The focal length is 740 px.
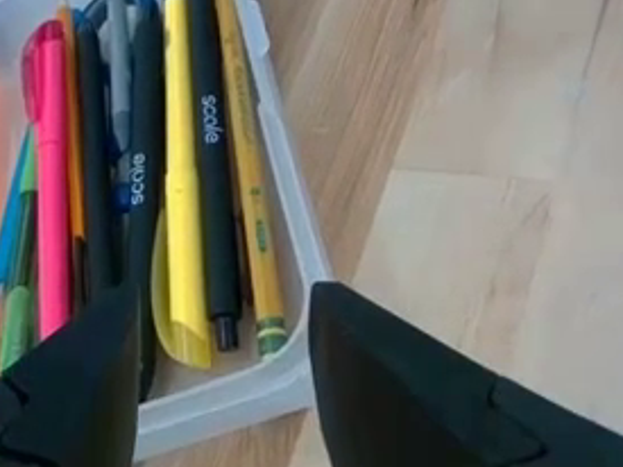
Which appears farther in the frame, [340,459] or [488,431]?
[340,459]

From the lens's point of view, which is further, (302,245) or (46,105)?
(46,105)

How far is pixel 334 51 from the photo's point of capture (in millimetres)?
248

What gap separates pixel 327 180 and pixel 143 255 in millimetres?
60

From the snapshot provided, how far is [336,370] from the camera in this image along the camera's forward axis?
0.314ft

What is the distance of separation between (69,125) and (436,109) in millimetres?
126

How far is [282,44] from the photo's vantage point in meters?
0.261

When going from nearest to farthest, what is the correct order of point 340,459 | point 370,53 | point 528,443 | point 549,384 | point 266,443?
point 528,443 < point 340,459 < point 549,384 < point 266,443 < point 370,53

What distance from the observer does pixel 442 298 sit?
19.3 cm

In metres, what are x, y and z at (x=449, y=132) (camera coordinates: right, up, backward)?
(0.037, 0.028, -0.215)

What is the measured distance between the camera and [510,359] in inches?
7.10

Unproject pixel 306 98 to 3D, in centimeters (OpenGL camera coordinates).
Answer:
(-0.2, 4.4, -24.3)

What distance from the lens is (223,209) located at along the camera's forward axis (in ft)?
0.712

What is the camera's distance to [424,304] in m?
0.194

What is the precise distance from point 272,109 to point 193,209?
0.134 feet

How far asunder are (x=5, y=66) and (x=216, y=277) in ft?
0.571

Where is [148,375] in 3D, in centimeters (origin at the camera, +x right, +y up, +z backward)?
(-4.7, -4.0, -20.6)

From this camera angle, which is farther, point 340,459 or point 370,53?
point 370,53

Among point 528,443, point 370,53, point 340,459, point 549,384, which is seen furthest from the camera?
point 370,53

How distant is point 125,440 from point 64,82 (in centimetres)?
20.4

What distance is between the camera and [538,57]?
21.4 centimetres

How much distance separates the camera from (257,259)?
206mm
